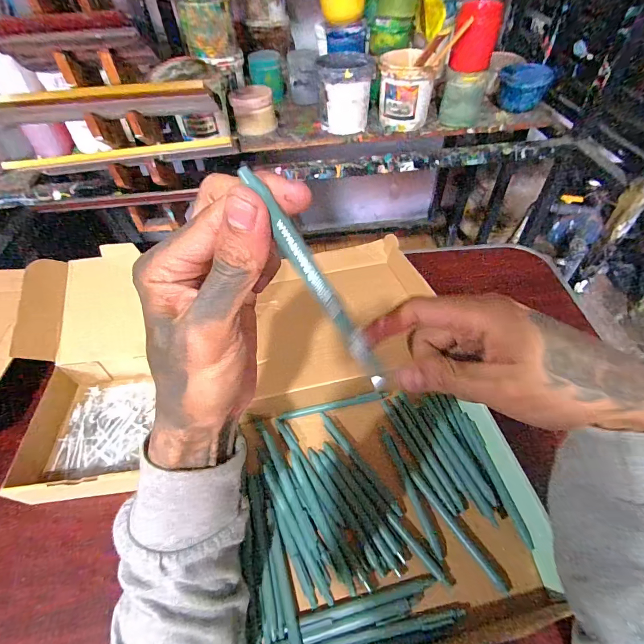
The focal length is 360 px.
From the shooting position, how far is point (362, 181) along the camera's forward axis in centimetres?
160.5

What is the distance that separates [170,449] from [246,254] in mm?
110

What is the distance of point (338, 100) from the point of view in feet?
2.45

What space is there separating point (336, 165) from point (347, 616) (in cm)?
72.5

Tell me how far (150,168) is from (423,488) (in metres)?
0.64

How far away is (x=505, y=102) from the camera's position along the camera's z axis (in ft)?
2.63

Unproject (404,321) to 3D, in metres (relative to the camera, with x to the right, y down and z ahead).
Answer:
(0.053, -0.001, 0.228)

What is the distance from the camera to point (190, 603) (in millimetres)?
209

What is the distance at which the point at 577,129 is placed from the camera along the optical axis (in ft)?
2.47

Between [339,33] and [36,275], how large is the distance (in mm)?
784

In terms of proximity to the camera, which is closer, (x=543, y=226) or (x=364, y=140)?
(x=364, y=140)

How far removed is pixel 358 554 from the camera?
36.0 centimetres

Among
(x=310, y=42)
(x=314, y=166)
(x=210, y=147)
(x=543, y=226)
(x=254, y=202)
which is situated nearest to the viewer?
(x=254, y=202)

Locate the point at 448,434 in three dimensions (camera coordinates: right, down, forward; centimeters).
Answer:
(15.1, 13.5, 42.5)

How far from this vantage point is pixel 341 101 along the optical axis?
2.443 ft

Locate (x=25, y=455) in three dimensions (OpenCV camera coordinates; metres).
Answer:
(-0.333, 0.150, 0.399)

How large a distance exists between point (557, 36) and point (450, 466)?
0.93m

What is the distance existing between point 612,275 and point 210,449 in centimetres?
142.2

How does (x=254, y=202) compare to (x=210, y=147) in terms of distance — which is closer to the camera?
(x=254, y=202)

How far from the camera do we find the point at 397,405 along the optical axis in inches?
18.15

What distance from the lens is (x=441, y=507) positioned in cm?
38.4

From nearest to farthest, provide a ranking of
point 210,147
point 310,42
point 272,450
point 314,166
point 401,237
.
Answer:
point 272,450, point 210,147, point 314,166, point 310,42, point 401,237

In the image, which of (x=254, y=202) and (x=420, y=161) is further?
(x=420, y=161)
